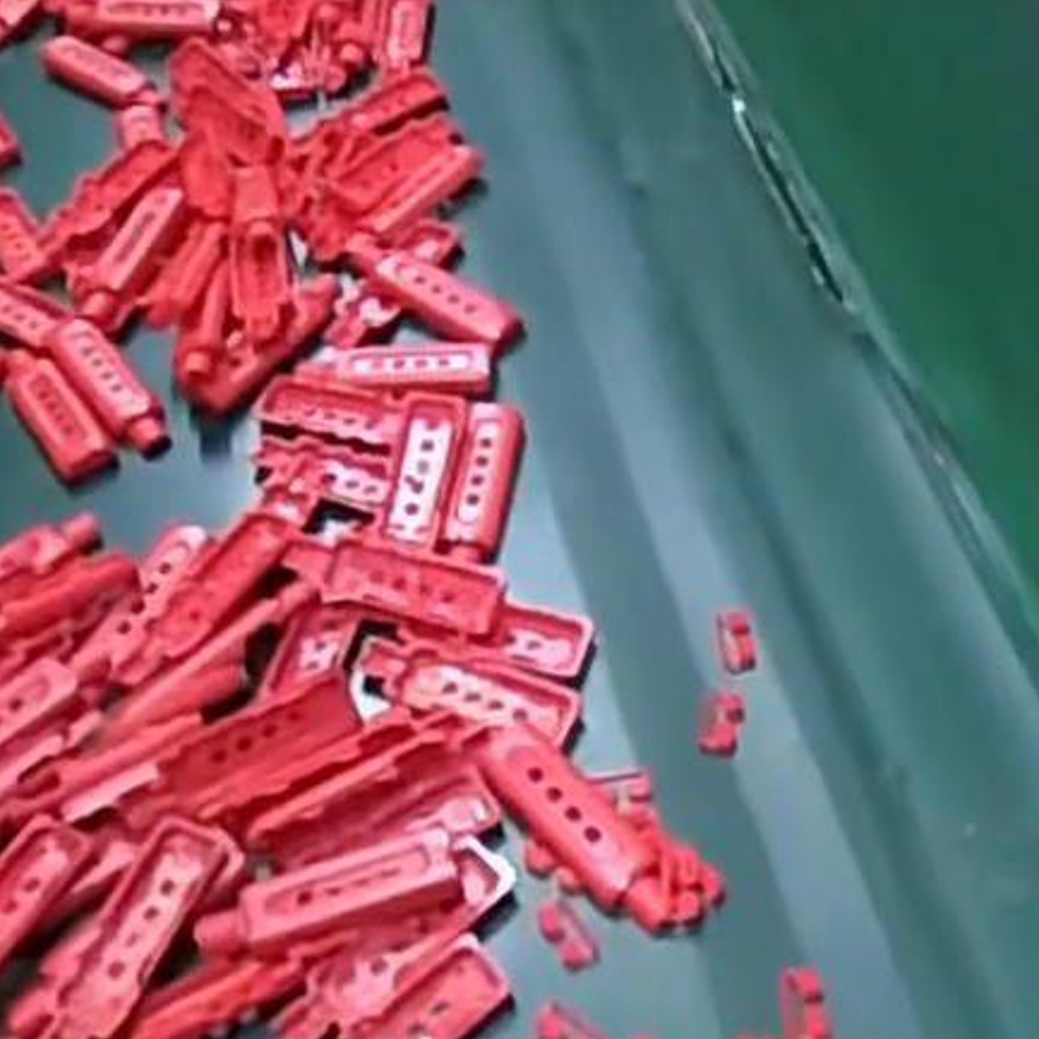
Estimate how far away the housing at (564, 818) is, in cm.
36.2
